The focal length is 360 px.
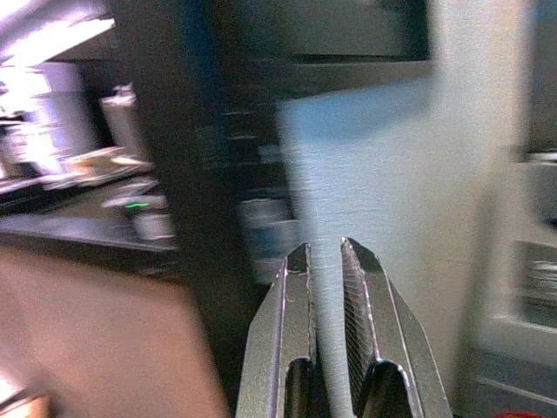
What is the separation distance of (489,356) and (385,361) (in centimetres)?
27.0

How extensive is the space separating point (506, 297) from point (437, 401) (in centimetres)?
28.8

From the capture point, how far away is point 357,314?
0.258ft

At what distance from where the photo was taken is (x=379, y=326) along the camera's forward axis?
0.237ft

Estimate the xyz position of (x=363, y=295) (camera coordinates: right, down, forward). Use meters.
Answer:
(0.018, 0.020, 0.079)

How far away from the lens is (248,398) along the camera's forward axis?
61 mm

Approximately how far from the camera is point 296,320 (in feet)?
0.241

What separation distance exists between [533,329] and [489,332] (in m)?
0.030

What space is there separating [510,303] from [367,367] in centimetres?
28.2

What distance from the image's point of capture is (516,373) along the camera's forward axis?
0.870ft

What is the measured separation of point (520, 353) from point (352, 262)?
0.832 feet

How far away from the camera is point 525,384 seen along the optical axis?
264 millimetres

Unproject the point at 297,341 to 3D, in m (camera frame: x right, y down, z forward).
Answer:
(0.003, 0.026, 0.069)

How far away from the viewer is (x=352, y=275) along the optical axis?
87 mm

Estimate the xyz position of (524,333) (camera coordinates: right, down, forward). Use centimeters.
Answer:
(18.2, 9.4, 26.4)

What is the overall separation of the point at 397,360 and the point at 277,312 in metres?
0.025

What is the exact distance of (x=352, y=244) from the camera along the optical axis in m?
0.098

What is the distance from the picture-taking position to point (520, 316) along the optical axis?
10.80 inches
